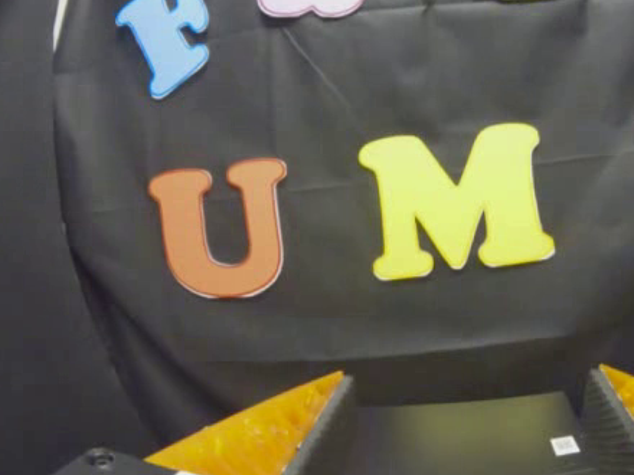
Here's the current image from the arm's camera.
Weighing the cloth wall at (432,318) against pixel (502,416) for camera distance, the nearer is pixel (502,416).
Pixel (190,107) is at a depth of 0.98 m.
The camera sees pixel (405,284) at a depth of 0.88 m.
